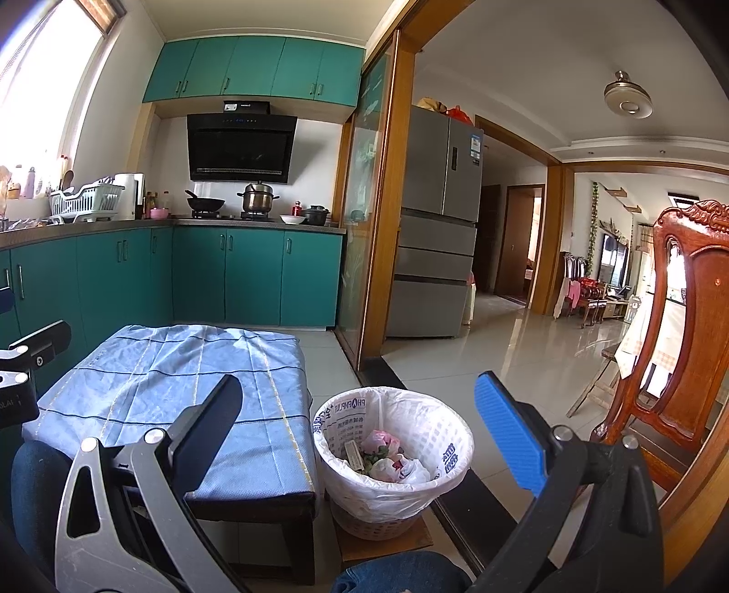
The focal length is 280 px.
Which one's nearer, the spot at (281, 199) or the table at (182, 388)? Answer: table at (182, 388)
